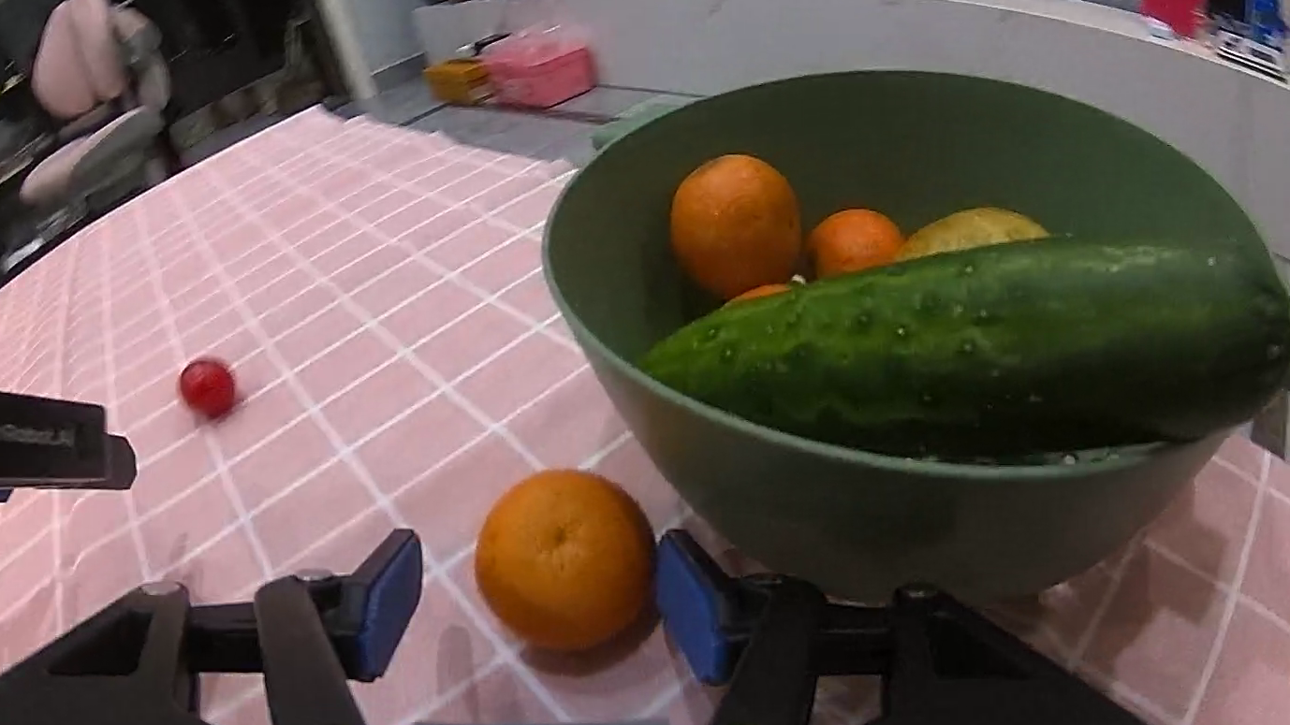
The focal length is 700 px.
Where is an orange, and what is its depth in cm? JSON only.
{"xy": [562, 544], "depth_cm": 13.7}
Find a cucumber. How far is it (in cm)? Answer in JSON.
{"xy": [1046, 346], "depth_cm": 9.3}
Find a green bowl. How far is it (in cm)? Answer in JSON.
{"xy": [916, 148], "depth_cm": 23.0}
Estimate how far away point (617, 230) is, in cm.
19.5
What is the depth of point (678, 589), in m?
0.11
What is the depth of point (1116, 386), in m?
0.09
